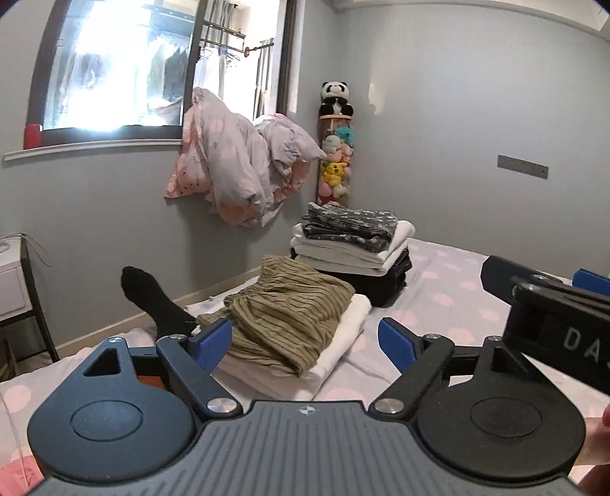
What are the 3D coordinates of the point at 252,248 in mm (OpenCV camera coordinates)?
(-352, -26, 1852)

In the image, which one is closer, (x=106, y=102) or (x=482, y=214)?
(x=106, y=102)

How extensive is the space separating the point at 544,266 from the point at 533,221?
13.39 inches

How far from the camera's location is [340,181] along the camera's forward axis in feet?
7.18

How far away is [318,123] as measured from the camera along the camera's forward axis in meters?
2.12

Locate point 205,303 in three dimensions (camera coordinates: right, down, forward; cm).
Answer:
(-23.6, 12.1, 62.5)

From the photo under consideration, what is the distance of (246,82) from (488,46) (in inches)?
95.52

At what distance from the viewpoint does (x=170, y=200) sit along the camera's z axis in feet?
4.11

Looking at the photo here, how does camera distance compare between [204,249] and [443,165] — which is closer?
[204,249]

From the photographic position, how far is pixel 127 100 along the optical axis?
107.0 cm

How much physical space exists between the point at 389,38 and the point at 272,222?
1.86 m

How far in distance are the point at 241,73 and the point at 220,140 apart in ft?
6.32

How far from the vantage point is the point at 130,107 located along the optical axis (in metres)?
1.10

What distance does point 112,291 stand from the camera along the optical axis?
1088 millimetres

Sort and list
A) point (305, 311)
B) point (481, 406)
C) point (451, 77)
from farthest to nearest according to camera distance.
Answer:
point (451, 77)
point (305, 311)
point (481, 406)

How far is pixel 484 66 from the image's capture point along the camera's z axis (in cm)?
143.8

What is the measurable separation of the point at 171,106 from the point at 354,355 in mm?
1521

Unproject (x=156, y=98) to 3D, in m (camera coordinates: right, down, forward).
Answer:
(-0.821, -0.851, 1.216)

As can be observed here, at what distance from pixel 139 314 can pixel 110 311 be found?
0.568 ft

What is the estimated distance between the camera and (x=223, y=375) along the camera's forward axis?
0.43 metres

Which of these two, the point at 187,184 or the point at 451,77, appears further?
the point at 451,77

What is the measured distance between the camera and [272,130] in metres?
1.64

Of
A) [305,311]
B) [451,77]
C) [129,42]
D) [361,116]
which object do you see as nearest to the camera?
[305,311]
